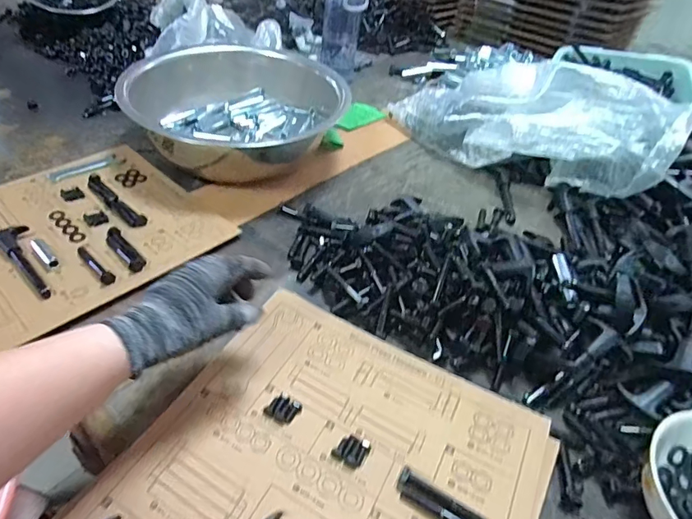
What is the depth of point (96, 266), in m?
0.544
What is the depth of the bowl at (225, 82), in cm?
77.0
